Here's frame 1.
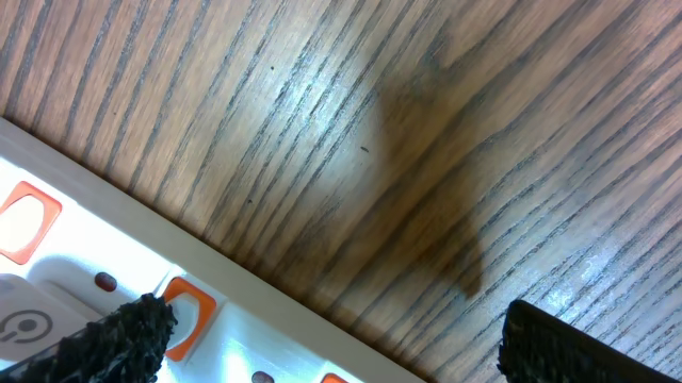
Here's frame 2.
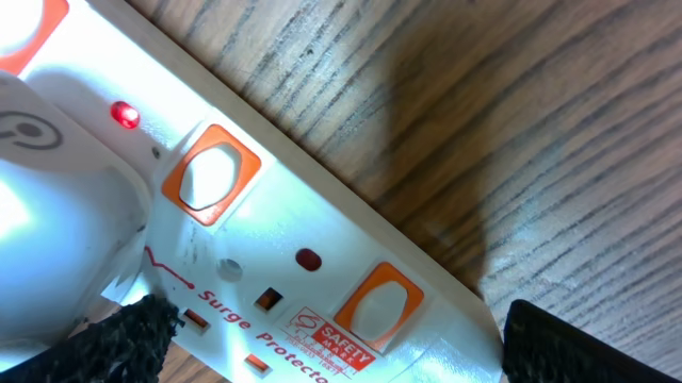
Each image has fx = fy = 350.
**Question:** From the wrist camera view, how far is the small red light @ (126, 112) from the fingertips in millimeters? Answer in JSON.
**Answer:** {"result_mm": 73}

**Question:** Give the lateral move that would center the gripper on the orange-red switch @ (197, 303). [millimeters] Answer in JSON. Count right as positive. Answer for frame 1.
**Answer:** {"right_mm": -41}

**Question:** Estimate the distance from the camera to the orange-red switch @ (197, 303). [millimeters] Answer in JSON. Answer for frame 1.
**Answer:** {"result_mm": 102}

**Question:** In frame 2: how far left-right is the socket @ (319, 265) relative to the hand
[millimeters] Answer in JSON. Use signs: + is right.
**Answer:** {"right_mm": -5}

